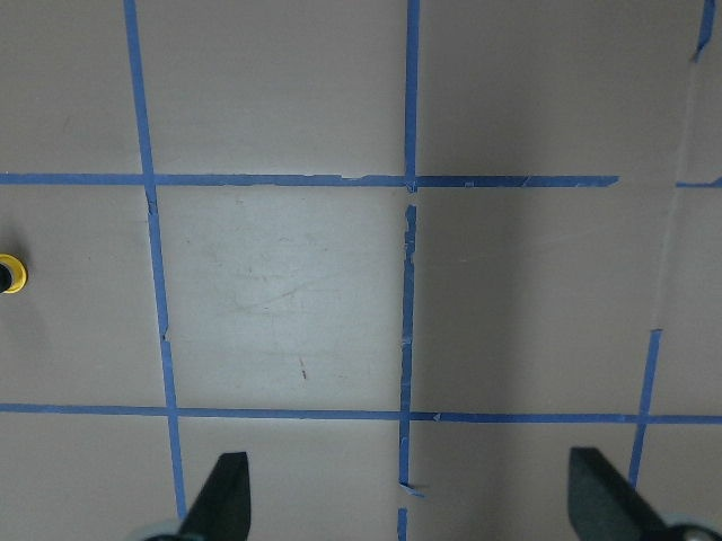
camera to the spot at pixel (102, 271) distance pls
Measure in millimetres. 508 millimetres
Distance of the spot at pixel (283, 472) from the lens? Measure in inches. 22.0 inches
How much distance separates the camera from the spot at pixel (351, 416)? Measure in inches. 21.3 inches
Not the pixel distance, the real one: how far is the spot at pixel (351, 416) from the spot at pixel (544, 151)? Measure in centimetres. 31.9 centimetres
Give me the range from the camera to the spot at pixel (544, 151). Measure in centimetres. 46.6 centimetres
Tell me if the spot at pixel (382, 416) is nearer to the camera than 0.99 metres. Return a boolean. true
